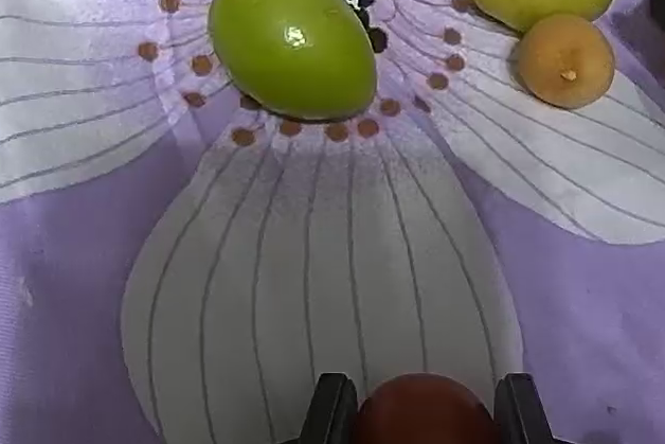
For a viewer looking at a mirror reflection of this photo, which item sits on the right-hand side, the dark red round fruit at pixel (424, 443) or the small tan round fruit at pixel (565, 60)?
the dark red round fruit
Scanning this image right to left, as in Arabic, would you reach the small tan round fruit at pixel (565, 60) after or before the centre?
before
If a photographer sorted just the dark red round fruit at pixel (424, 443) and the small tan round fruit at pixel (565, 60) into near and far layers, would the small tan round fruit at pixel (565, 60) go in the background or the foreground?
the background
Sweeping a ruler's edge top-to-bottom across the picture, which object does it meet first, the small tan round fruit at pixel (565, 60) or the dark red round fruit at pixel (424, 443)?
the small tan round fruit
